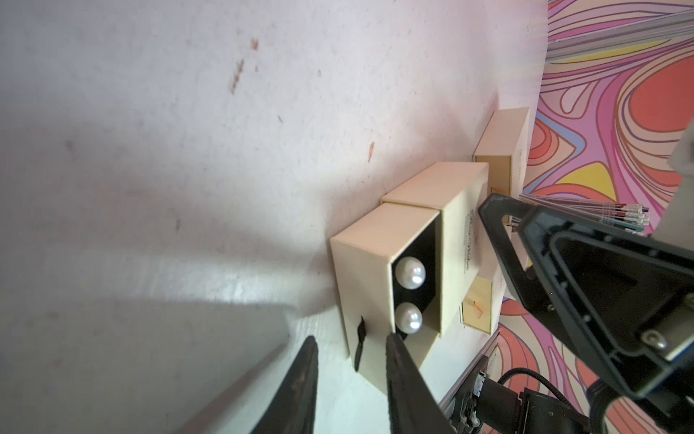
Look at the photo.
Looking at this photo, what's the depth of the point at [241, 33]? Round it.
About 7 cm.
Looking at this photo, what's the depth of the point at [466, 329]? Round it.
About 35 cm.
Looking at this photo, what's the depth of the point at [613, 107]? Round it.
About 59 cm.
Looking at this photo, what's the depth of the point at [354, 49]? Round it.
About 10 cm.
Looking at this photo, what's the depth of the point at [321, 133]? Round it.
About 9 cm.
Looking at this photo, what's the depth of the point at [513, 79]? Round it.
About 37 cm.
